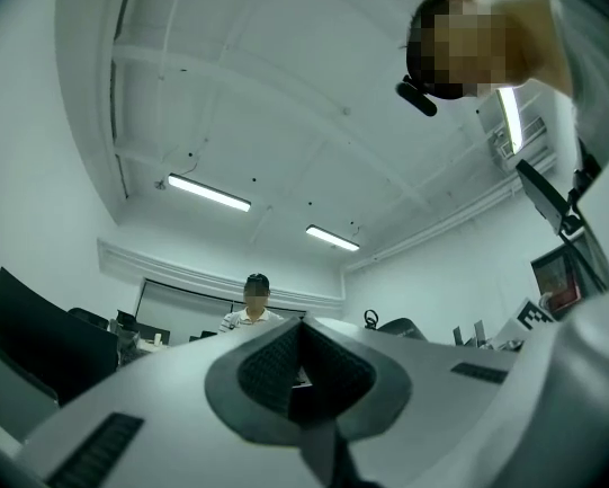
In this image, is point (250, 120) over 0.82 metres away from the camera? Return a boolean. true
Camera distance of point (226, 274)? No need to be exact. 3.1 metres
Tell me how far into the scene point (190, 322) sits, measured from the camera. No need to be exact. 2.7 metres
Determine whether point (391, 194) or point (221, 194) is closer to the camera. point (221, 194)
